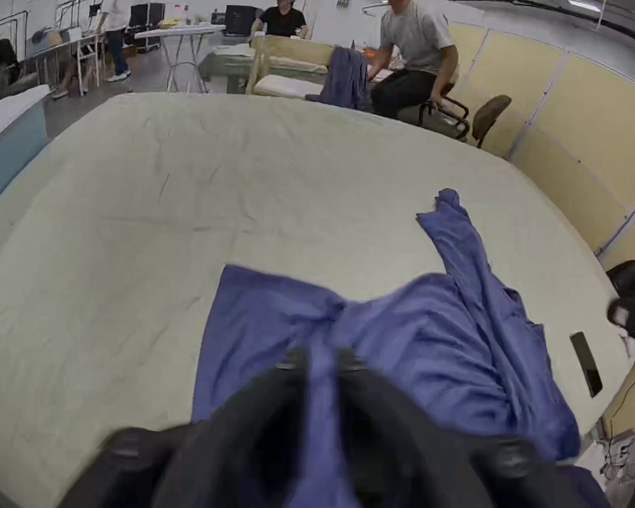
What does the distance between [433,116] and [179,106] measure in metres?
1.319

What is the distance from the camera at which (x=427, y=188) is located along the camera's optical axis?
59.8 centimetres

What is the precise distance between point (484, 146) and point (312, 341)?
2.191 m

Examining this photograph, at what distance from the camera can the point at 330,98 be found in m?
0.942

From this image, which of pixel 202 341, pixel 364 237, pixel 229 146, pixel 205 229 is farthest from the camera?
pixel 229 146

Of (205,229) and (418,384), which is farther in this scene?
(205,229)

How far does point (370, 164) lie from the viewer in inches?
23.95

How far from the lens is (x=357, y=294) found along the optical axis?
350 millimetres

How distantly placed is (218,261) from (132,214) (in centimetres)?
18.4

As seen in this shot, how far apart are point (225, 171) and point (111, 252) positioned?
0.264 m

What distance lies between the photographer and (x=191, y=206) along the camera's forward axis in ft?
1.274

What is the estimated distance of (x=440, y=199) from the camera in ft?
1.720

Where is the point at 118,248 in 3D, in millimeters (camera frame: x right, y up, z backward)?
(-293, 3, -305)

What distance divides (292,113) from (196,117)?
307 mm

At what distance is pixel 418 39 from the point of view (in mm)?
1031

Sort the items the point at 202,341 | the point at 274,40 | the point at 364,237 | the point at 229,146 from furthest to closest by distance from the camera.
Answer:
the point at 274,40, the point at 229,146, the point at 364,237, the point at 202,341

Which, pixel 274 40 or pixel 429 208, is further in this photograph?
pixel 274 40

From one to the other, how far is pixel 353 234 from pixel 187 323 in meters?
0.287

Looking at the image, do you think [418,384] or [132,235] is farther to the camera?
[132,235]

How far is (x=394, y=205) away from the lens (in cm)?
51.0

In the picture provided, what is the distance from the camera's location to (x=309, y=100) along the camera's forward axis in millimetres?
1040

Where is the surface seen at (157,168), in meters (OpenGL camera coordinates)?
(-0.326, 0.166, -0.432)

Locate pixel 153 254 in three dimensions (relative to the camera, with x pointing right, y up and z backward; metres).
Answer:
(-0.233, -0.004, -0.316)
